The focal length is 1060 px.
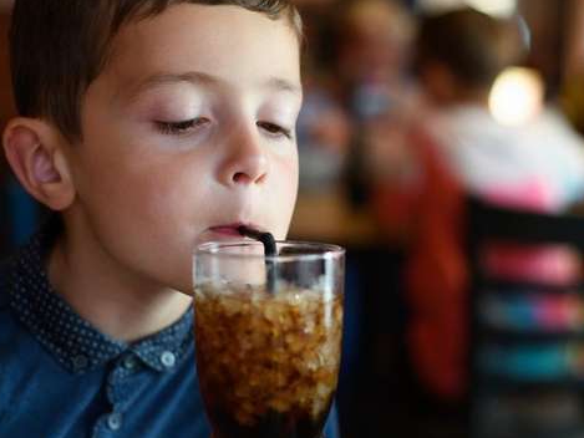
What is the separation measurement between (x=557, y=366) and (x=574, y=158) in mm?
543

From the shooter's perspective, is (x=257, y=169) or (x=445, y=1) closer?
(x=257, y=169)

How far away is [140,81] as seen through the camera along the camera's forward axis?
0.79 metres

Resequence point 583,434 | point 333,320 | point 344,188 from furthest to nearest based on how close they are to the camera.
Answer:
point 344,188 > point 583,434 > point 333,320

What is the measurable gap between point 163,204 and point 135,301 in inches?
6.3

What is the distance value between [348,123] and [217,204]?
275 cm

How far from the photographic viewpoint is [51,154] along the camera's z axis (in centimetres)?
88

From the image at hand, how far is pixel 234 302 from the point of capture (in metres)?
0.67

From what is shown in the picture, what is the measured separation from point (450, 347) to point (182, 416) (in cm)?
141

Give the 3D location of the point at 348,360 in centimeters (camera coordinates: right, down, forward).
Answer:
(15, 37, 275)

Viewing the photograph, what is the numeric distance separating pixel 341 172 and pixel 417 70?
548mm

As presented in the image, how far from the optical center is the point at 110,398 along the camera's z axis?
2.94 ft

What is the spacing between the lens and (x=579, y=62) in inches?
329

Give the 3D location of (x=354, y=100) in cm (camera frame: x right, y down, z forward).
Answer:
(18, -35, 313)

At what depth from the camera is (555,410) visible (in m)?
2.19

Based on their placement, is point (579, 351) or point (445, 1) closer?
point (579, 351)

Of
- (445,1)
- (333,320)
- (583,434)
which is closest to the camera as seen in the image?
(333,320)

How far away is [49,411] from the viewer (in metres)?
0.88

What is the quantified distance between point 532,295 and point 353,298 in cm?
66

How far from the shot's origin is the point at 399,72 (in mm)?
4943

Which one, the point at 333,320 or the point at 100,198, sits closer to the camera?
the point at 333,320

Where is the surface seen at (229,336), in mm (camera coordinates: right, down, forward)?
(-39, 75, 675)

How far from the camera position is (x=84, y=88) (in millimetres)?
837
